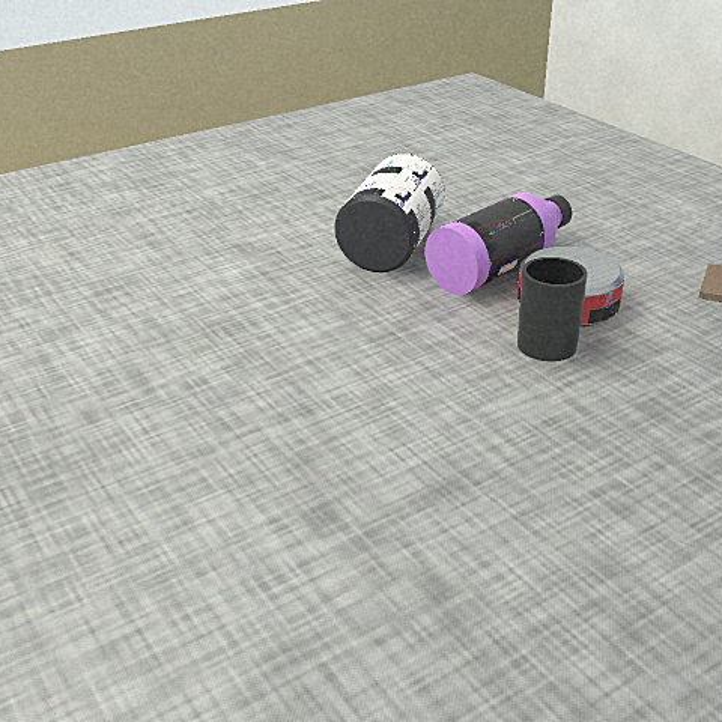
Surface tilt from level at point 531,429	0°
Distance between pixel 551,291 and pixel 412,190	202 millimeters
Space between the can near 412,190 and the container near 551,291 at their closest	128 millimeters
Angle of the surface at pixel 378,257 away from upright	0°
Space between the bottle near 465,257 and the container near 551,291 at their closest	58 millimeters
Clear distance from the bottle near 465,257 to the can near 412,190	11 millimeters
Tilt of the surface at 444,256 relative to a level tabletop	90°
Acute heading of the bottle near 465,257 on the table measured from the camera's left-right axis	44°
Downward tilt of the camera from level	33°
